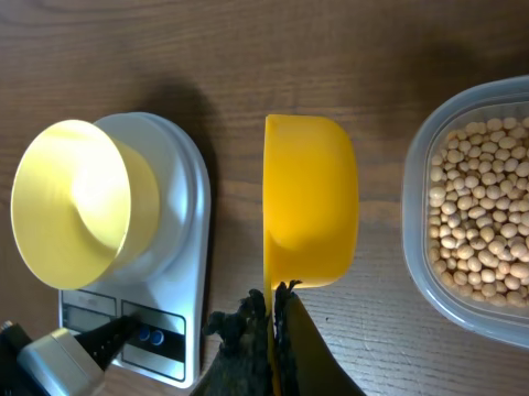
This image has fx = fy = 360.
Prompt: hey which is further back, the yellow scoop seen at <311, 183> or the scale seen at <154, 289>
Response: the scale

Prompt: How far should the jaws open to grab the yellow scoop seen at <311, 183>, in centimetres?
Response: 2.8 centimetres

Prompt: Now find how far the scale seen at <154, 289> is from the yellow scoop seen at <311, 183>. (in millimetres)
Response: 226 millimetres

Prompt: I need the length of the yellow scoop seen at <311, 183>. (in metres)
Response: 0.052 metres

